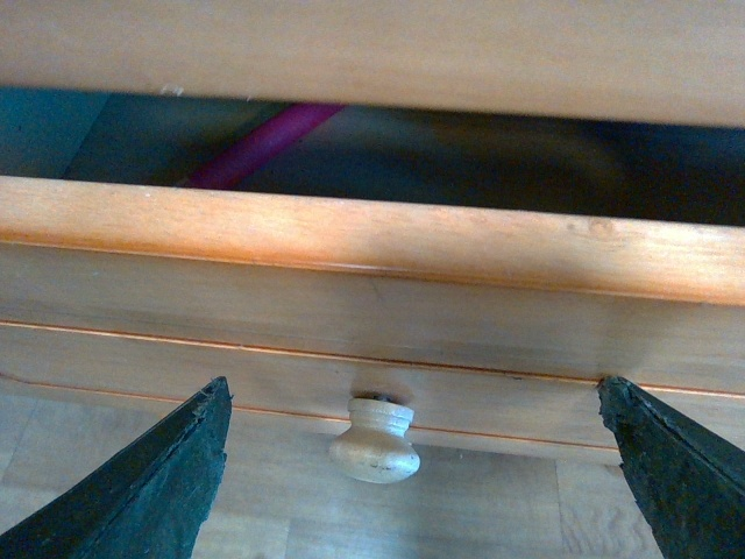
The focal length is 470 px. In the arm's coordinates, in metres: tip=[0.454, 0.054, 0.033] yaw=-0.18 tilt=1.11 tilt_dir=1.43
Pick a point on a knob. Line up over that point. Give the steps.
Knob: at (374, 440)
Spot straight below the gripper: (409, 389)
Gap right in the image: about -0.009 m
Gap up in the image: about -0.006 m
Image right, in the arm's axes = (cos(yaw), sin(yaw)) = (cos(-0.18), sin(-0.18)) = (0.984, -0.179)
Image up, in the arm's axes = (-sin(yaw), cos(yaw)) = (0.179, 0.984)
Move = gap right * image right + gap up * image up = -0.009 * (0.984, -0.179) + (-0.006) * (0.179, 0.984) = (-0.010, -0.004) m
New position = tip + move = (0.454, 0.054) + (-0.010, -0.004) = (0.444, 0.050) m
Length of the move = sqrt((-0.010)^2 + (-0.004)^2) = 0.011 m
Lined up before the move (within 0.02 m)? 0.011 < 0.02, so yes
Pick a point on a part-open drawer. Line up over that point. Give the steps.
Part-open drawer: at (373, 245)
Spot straight below the gripper: (409, 389)
Gap right in the image: about -0.005 m
Gap up in the image: about 0.006 m
Image right, in the arm's axes = (cos(yaw), sin(yaw)) = (cos(-0.18), sin(-0.18)) = (0.984, -0.179)
Image up, in the arm's axes = (-sin(yaw), cos(yaw)) = (0.179, 0.984)
Move = gap right * image right + gap up * image up = -0.005 * (0.984, -0.179) + 0.006 * (0.179, 0.984) = (-0.004, 0.007) m
New position = tip + move = (0.454, 0.054) + (-0.004, 0.007) = (0.450, 0.061) m
Length of the move = sqrt((-0.004)^2 + 0.007^2) = 0.008 m
Lined up before the move (within 0.02 m)? 0.008 < 0.02, so yes
